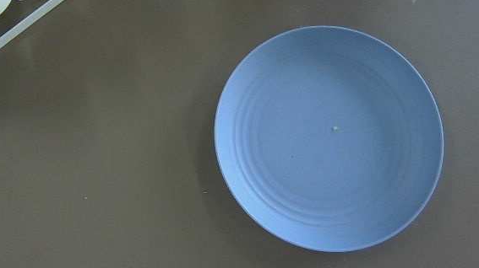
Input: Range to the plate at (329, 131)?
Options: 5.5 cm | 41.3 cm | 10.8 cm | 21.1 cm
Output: 41.3 cm
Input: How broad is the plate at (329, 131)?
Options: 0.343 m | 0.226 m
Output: 0.226 m
